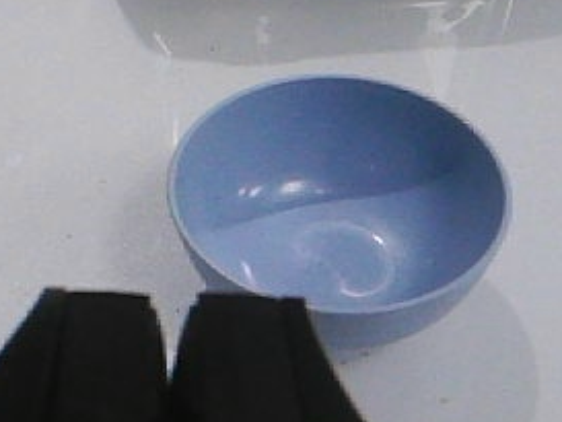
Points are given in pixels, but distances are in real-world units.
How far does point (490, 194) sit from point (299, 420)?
13.06 inches

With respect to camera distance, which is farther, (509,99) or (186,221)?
(509,99)

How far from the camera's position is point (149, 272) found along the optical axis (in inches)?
17.55

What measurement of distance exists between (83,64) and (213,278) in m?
0.210

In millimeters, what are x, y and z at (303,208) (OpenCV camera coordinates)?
(10, -1, 466)

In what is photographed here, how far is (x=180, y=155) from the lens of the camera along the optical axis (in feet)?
1.367

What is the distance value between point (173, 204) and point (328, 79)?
0.104 metres

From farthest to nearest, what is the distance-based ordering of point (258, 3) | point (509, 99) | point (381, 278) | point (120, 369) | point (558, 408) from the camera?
point (258, 3) > point (509, 99) > point (381, 278) > point (558, 408) > point (120, 369)

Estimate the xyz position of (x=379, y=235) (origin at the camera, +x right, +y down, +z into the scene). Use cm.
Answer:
(4.3, 1.1, 45.8)

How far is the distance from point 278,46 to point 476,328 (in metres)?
0.206

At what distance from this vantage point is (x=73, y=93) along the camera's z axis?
52.9cm

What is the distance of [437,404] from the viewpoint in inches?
15.87

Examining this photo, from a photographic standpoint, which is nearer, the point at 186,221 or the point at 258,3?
the point at 186,221

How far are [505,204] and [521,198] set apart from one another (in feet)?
0.276

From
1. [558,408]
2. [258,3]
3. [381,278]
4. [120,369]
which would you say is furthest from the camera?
[258,3]

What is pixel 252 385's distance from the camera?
97 millimetres

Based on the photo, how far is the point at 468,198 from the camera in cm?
42.8

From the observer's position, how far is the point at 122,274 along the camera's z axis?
446 millimetres

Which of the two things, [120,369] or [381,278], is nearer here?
[120,369]

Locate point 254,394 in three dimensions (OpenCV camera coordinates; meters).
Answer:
(-0.003, 0.017, 0.096)

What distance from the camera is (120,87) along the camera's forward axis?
53.3 cm

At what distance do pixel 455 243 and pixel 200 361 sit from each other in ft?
1.090

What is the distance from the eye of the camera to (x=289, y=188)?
467 millimetres
